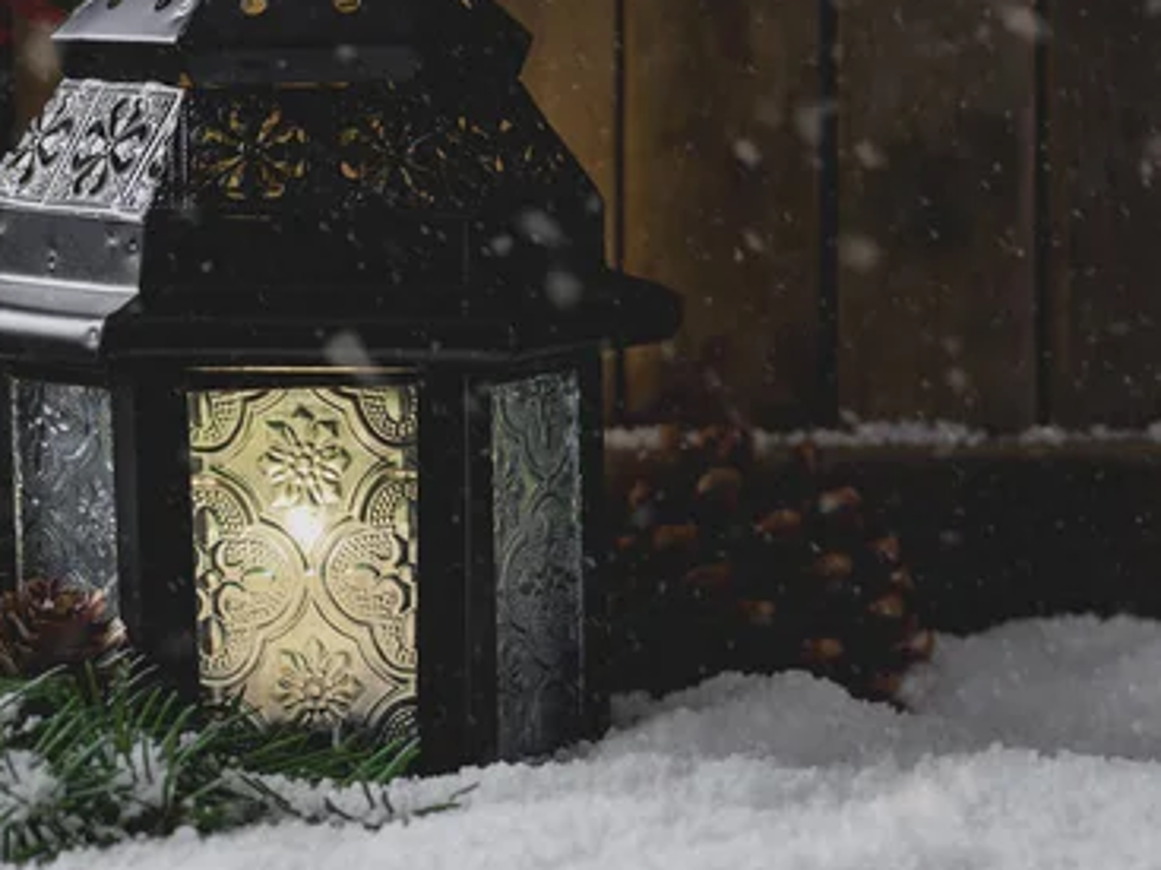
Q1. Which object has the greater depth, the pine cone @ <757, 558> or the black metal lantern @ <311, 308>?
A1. pine cone

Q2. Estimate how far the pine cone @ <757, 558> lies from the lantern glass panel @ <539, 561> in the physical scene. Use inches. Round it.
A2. 5

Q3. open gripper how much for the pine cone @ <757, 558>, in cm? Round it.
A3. 7

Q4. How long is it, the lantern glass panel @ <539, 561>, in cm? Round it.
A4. 9

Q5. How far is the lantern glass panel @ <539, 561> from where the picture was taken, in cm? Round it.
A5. 76

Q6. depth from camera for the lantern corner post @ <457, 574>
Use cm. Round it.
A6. 73

